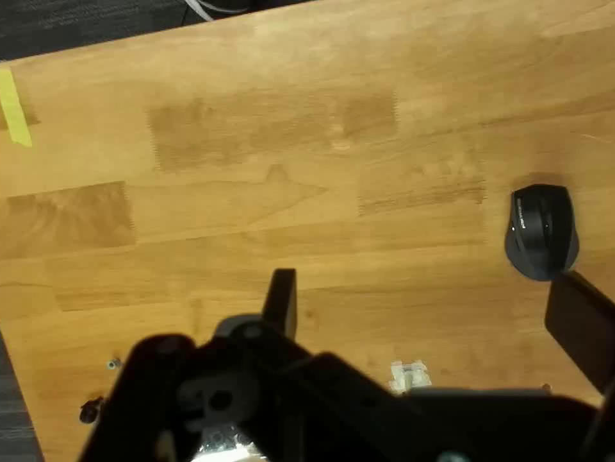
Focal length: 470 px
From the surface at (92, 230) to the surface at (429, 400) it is five hundred seventy-six millimetres.
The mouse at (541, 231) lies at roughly four hundred fifty-two millimetres from the camera.
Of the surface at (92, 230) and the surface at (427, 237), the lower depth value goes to the surface at (427, 237).
